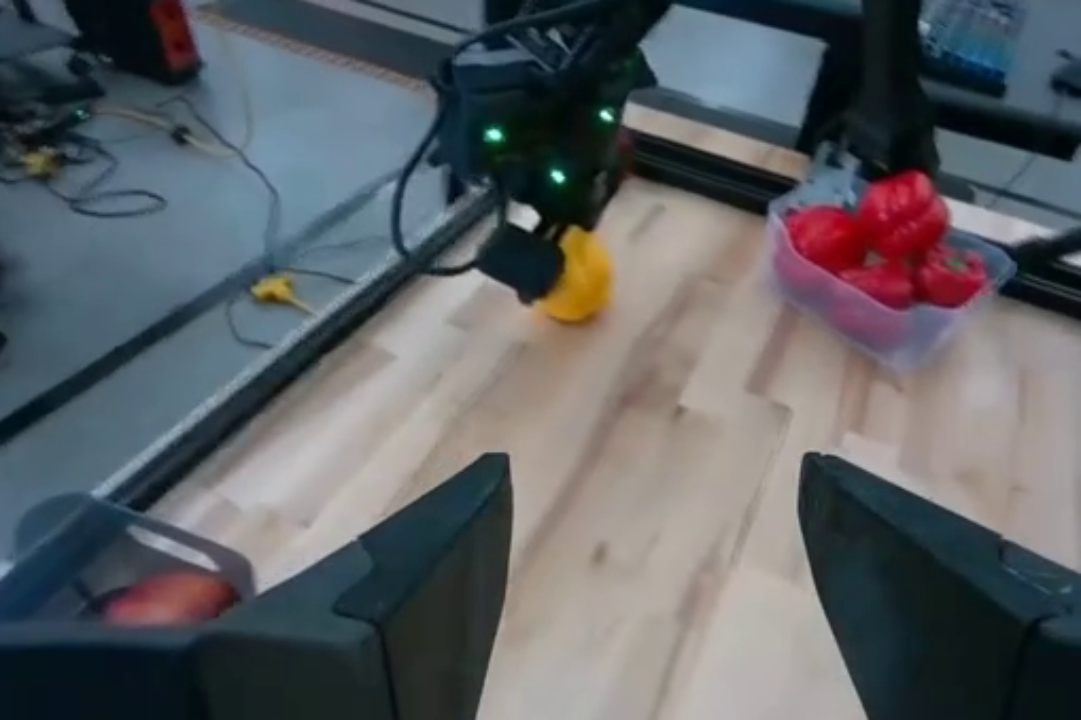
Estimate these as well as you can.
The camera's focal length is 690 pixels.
What gripper opening do I need for the red bell pepper @ (903, 213)? [centimetres] -> 6.8
Distance of the red bell pepper @ (903, 213) from the lens? [centimetres] -> 61.4
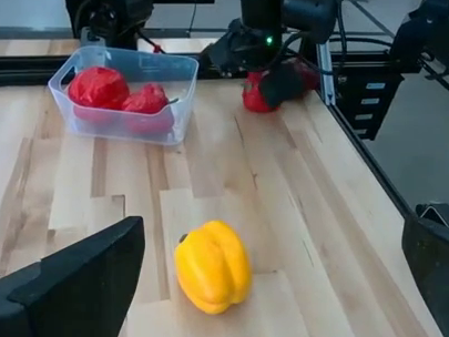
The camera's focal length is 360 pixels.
What gripper opening do I need for the yellow pepper @ (212, 261)? [centimetres] -> 7.1
Distance of the yellow pepper @ (212, 261) from the lens? [centimetres] -> 33.5
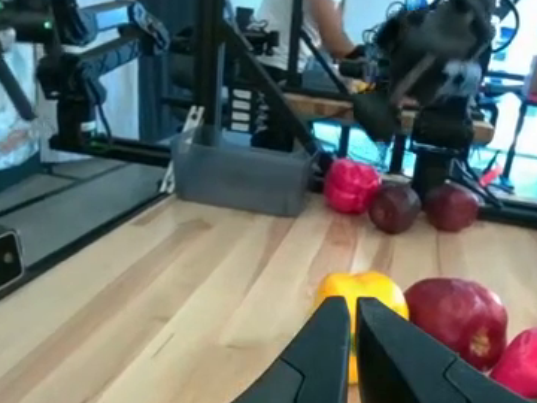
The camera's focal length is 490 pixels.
What gripper opening do I need for the dark red apple @ (396, 203)? [centimetres] -> 6.8
Distance of the dark red apple @ (396, 203) from the lens? [centimetres] -> 64.3
